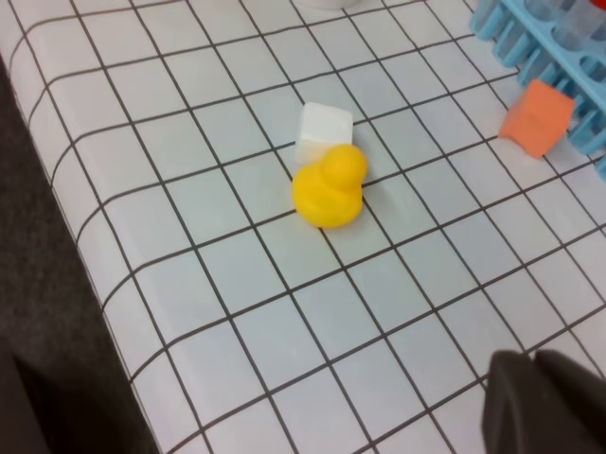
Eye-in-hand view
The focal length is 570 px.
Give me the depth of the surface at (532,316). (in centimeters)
~36.9 centimeters.
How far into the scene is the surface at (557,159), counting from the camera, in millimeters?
~441 millimeters.
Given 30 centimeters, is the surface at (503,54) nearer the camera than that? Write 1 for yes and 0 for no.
0
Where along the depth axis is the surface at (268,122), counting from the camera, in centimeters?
~39.1 centimeters.
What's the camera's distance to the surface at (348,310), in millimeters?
~339 millimeters.
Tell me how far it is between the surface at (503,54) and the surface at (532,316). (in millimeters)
~231 millimeters.
